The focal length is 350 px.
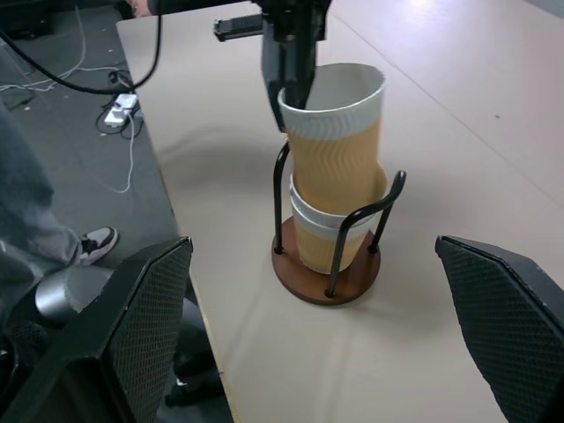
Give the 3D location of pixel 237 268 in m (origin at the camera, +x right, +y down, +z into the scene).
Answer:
(-0.037, 0.052, 0.328)

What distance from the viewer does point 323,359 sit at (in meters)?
0.279

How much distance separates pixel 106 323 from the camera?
6.1 cm

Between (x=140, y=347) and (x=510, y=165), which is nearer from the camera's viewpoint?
(x=140, y=347)

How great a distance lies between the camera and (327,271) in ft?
1.008

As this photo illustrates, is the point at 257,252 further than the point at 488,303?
Yes

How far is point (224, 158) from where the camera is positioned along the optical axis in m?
0.418

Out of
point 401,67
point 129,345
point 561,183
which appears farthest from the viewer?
point 401,67

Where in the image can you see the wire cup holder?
(353, 281)

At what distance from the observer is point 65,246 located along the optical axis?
104.8 cm

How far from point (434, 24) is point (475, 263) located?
0.722 m

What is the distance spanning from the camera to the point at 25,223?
2.865 feet

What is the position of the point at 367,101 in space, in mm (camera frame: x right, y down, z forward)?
(49, -60, 187)

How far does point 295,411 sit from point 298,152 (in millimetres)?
189

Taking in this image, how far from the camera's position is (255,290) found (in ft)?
1.034

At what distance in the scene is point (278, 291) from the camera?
31.5 cm

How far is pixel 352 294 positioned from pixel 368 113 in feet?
0.550

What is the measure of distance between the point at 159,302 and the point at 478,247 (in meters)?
0.078
